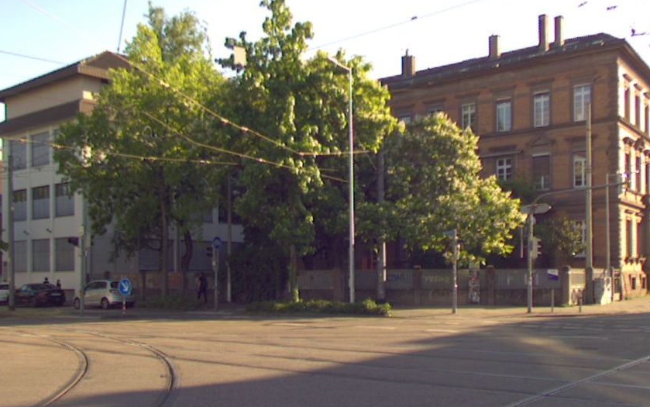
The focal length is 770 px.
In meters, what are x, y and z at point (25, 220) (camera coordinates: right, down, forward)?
(-22.20, 1.25, 57.39)

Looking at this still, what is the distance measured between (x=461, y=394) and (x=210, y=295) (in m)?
34.6

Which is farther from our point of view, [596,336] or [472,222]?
[472,222]

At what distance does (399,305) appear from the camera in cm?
3730

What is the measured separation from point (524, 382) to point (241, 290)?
102 feet

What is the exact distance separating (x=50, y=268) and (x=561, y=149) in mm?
35580

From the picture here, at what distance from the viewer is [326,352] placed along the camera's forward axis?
16.6 meters

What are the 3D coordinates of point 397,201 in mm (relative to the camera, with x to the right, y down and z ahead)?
(4107, -105, 43710)

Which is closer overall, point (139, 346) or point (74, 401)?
point (74, 401)

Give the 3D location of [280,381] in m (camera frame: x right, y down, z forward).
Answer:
(-0.68, 2.63, 11.57)

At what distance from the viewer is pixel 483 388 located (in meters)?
10.4

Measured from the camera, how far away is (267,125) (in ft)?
105

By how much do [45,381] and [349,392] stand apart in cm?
509

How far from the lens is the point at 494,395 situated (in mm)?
9908

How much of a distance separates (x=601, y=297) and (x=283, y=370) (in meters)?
32.1

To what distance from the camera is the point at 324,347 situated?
693 inches

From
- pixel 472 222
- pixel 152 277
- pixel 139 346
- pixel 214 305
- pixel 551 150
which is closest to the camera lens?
pixel 139 346

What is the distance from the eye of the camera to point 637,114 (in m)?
53.4

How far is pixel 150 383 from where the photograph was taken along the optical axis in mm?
11653

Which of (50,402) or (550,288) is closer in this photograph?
(50,402)

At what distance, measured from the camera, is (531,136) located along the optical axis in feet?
169

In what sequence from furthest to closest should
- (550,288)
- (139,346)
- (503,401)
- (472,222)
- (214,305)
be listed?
1. (214,305)
2. (550,288)
3. (472,222)
4. (139,346)
5. (503,401)

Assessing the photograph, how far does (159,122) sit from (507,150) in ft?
80.7
